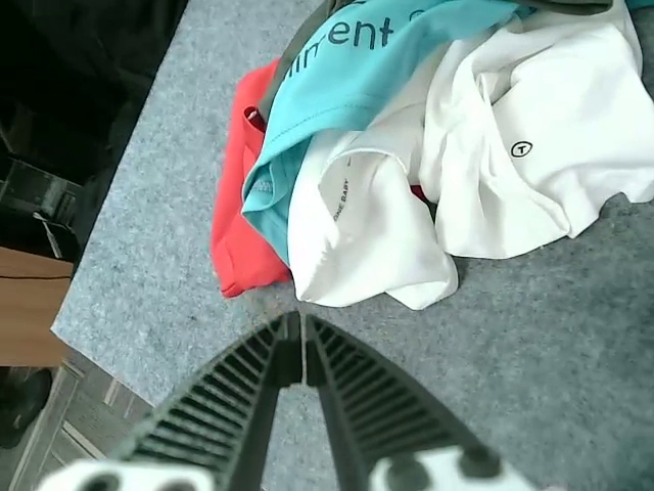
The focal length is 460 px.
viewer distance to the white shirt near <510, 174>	24 cm
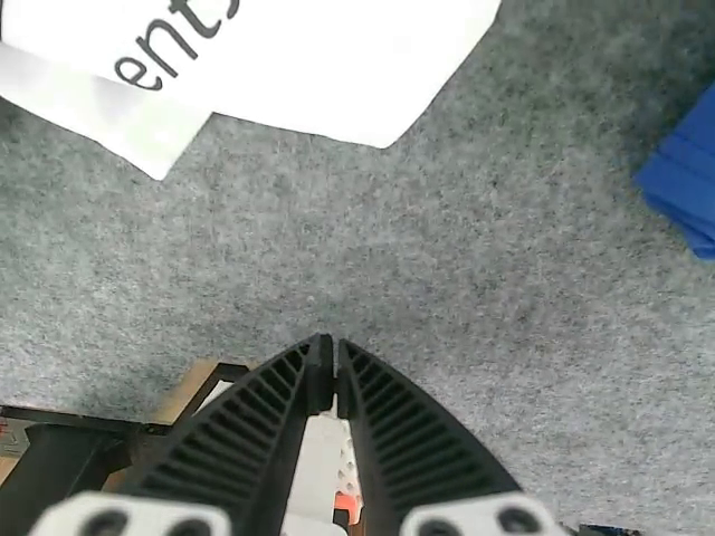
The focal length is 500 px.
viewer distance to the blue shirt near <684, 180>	14 cm
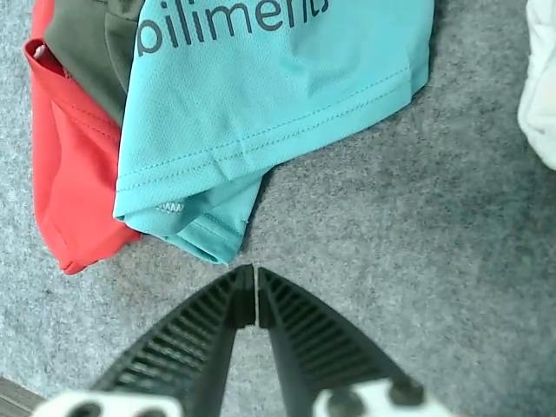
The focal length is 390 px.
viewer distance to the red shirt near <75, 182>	21 cm
